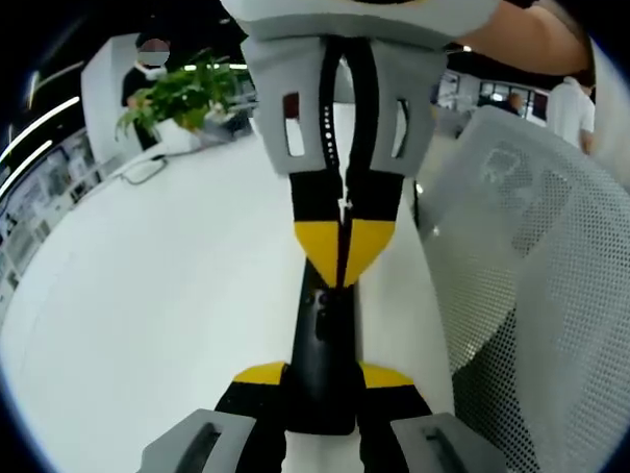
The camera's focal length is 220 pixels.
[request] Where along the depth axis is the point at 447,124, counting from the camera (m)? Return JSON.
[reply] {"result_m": 2.885}
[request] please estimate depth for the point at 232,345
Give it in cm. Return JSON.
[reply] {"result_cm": 13.5}
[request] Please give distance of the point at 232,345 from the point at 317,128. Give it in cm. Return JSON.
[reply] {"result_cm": 14.4}
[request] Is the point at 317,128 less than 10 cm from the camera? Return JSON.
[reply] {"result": true}
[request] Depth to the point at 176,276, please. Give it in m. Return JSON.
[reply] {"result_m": 0.188}
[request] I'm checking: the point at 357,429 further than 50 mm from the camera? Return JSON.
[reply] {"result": true}
